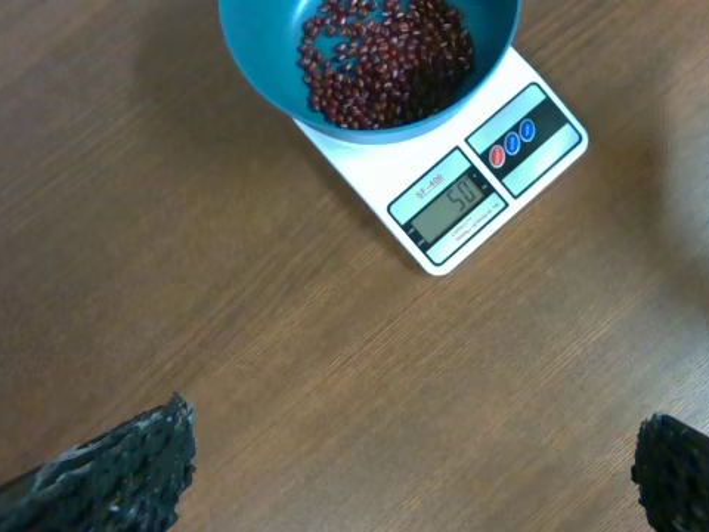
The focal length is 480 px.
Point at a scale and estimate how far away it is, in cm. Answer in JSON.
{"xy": [446, 183], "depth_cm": 33.5}
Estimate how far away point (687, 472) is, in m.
0.083
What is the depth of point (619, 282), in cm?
34.6
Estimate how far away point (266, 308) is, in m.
0.346
